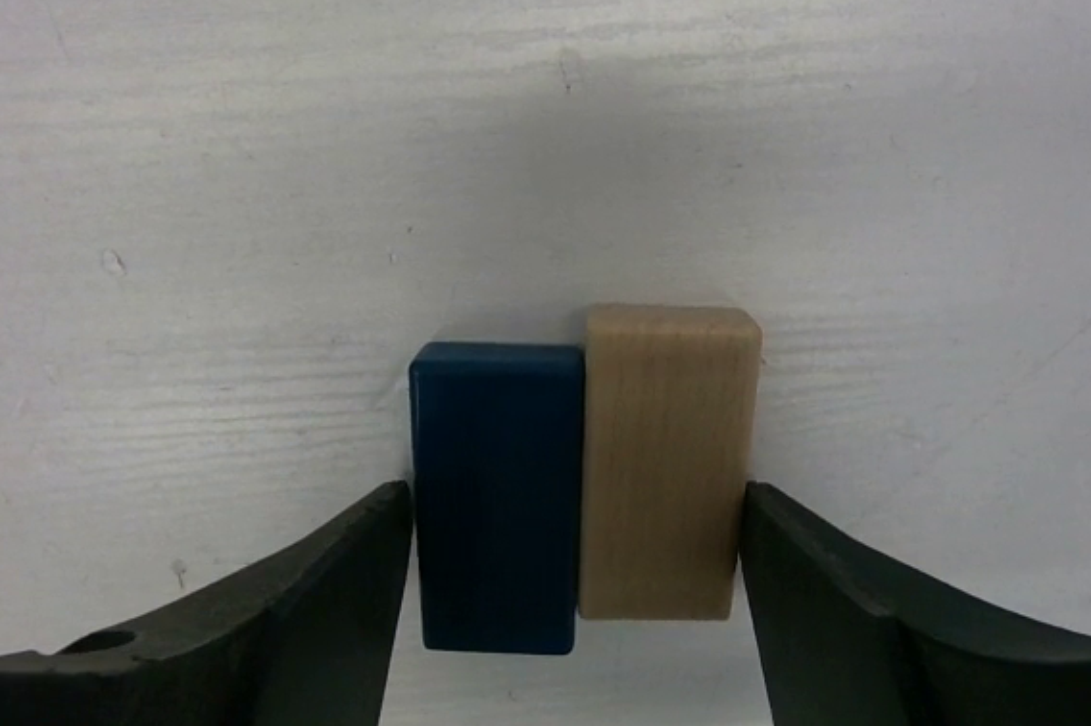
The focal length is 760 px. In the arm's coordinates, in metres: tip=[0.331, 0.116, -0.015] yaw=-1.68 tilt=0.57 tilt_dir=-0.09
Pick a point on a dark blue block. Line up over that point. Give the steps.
Dark blue block: at (498, 410)
Where the gripper would land: (580, 483)
Error right in the picture ≈ -0.013 m
Error up in the picture ≈ 0.021 m
Picture right, in the arm's axes = (cos(yaw), sin(yaw)) = (cos(-1.68), sin(-1.68)) = (-0.109, -0.994)
Picture up, in the arm's axes = (-sin(yaw), cos(yaw)) = (0.994, -0.109)
Move = error right * picture right + error up * picture up = -0.013 * (-0.109, -0.994) + 0.021 * (0.994, -0.109) = (0.022, 0.011) m
Goal = tip + move = (0.331, 0.116) + (0.022, 0.011) = (0.353, 0.127) m
Distance to move = sqrt(0.022^2 + 0.011^2) = 0.025 m
Lined up to begin with (within 0.02 m)? 0.025 >= 0.02, so no
